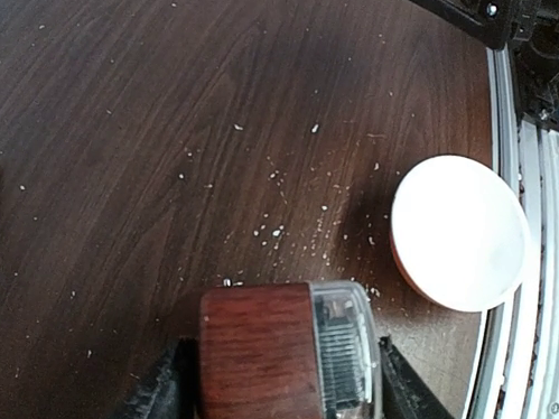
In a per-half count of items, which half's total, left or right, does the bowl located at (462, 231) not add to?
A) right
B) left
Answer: B
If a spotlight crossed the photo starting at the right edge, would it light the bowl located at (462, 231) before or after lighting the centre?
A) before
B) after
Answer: A
